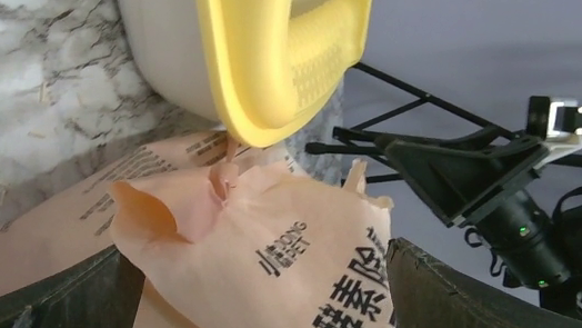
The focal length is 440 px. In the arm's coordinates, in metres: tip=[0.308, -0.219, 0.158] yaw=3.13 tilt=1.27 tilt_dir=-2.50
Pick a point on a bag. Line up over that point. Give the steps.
Bag: pixel (257, 288)
Going straight down, the gripper lands at: (200, 237)
Offset right in the picture ~ 0.000 m
Offset up in the picture ~ -0.016 m
Picture right, in the arm's axes = (cos(yaw), sin(yaw)) = (cos(3.13), sin(3.13)) = (-1.000, 0.012)
Picture up, in the arm's axes = (-sin(yaw), cos(yaw)) = (-0.012, -1.000)
Move = offset right * picture right + offset up * picture up = 0.000 * (-1.000, 0.012) + (-0.016) * (-0.012, -1.000) = (0.000, 0.016) m
Target = tip + move = (0.308, -0.219) + (0.000, 0.016) = (0.308, -0.203) m
Distance to move = sqrt(0.000**2 + 0.016**2) = 0.016 m
Lined up to begin with (within 0.02 m)? 0.016 < 0.02, so yes
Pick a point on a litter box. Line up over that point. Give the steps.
Litter box: pixel (257, 30)
Going straight down, the gripper lands at: (200, 237)
Offset right in the picture ~ 0.083 m
Offset up in the picture ~ 0.080 m
Picture right, in the arm's axes = (cos(yaw), sin(yaw)) = (cos(3.13), sin(3.13)) = (-1.000, 0.012)
Picture up, in the arm's axes = (-sin(yaw), cos(yaw)) = (-0.012, -1.000)
Move = offset right * picture right + offset up * picture up = 0.083 * (-1.000, 0.012) + 0.080 * (-0.012, -1.000) = (-0.084, -0.079) m
Target = tip + move = (0.308, -0.219) + (-0.084, -0.079) = (0.224, -0.298) m
Distance to move = sqrt((-0.084)**2 + (-0.079)**2) = 0.115 m
Lined up to begin with (within 0.02 m)? 0.115 >= 0.02, so no
